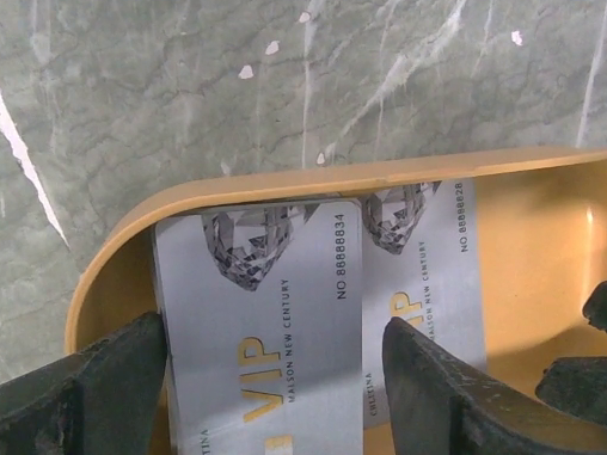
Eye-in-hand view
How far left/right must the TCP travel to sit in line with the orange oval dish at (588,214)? Right by 116 millimetres
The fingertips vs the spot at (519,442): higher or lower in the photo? Higher
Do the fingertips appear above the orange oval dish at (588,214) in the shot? No
